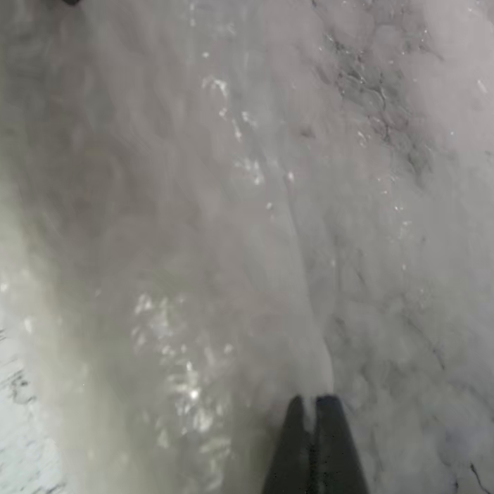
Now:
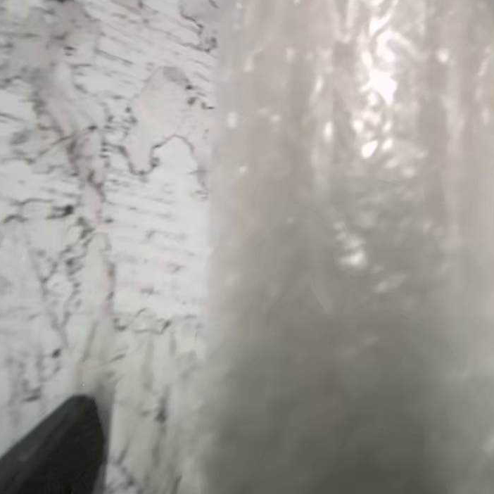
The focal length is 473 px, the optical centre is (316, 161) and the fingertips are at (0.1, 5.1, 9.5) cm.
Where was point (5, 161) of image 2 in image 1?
out of view
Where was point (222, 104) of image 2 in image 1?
out of view
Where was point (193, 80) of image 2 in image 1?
out of view
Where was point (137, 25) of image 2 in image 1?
out of view
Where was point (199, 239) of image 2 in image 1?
[2, 433]
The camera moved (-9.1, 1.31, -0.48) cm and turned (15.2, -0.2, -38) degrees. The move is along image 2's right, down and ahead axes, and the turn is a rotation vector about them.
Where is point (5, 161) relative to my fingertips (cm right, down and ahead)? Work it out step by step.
In image 1: out of view, so can't triangulate
Depth ≈ 10.2 cm
Right of the camera = (x − centre x) × depth / focal length = (5 − 316) × 10.2 / 473 = -6.7 cm
Down from the camera = (y − centre y) × depth / focal length = (161 − 161) × 10.2 / 473 = 0.0 cm
Offset = (right, down, depth) − fingertips = (-6.7, 0.0, 10.2) − (0.1, 5.1, 9.5) = (-6.8, -5.1, 0.7) cm
Is that point where the fingertips would close? no
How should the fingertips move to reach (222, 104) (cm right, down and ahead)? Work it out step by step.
In image 1: out of view, so can't triangulate
Depth ≈ 12.8 cm
Right of the camera = (x − centre x) × depth / focal length = (222 − 316) × 12.8 / 473 = -2.5 cm
Down from the camera = (y − centre y) × depth / focal length = (104 − 161) × 12.8 / 473 = -1.5 cm
Offset = (right, down, depth) − fingertips = (-2.5, -1.5, 12.8) − (0.1, 5.1, 9.5) = (-2.6, -6.6, 3.3) cm
Is that point where the fingertips would close? no
